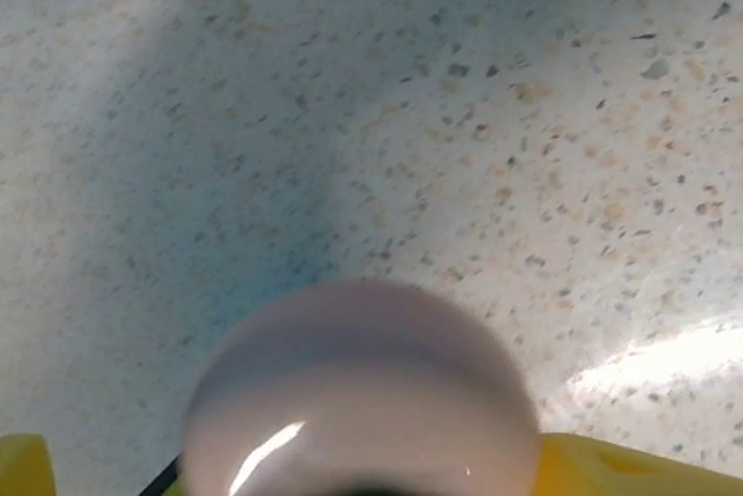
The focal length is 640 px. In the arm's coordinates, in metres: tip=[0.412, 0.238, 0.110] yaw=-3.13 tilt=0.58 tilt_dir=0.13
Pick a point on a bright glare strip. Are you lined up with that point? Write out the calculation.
Bright glare strip: at (696, 353)
Where the gripper would land: (288, 465)
Gap right in the picture ≈ 0.053 m
Gap up in the picture ≈ -0.026 m (measured parallel to the ground, though from here the point appears above the landing spot)
Picture right, in the arm's axes = (cos(yaw), sin(yaw)) = (cos(-3.13), sin(-3.13)) = (-1.000, -0.012)
Picture up, in the arm's axes = (-sin(yaw), cos(yaw)) = (0.012, -1.000)
Move = gap right × picture right + gap up × picture up = 0.053 × (-1.000, -0.012) + (-0.026) × (0.012, -1.000) = (-0.053, 0.025) m
Target = tip + move = (0.412, 0.238) + (-0.053, 0.025) = (0.359, 0.263) m
Distance to move = √((-0.053)² + 0.025²) = 0.059 m
Lined up (within 0.02 m)? 0.059 ≥ 0.02, so no
